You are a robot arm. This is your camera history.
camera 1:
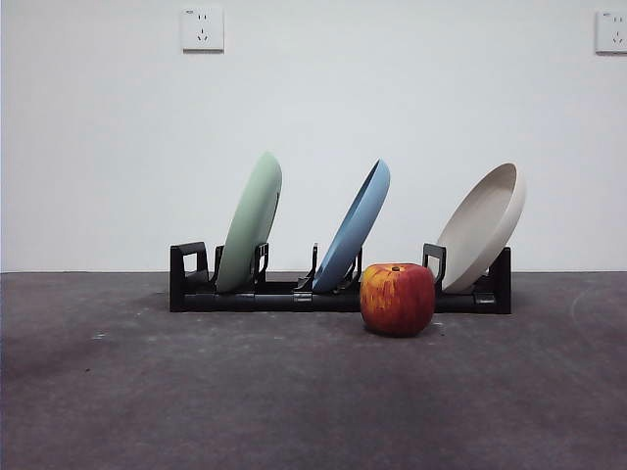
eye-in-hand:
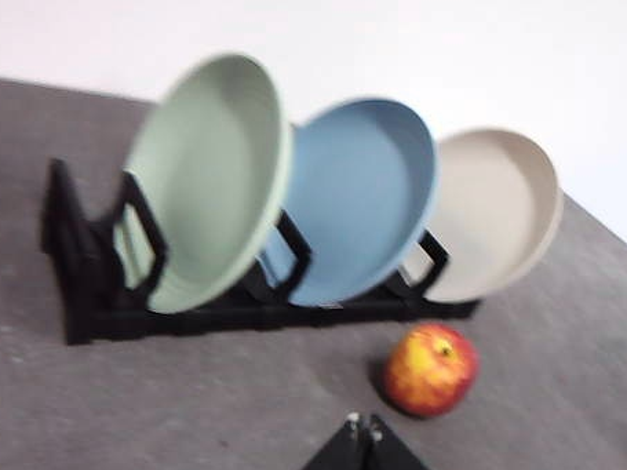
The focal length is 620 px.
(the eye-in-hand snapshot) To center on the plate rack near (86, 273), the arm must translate left.
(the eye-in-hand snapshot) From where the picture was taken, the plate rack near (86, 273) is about 0.41 m away.
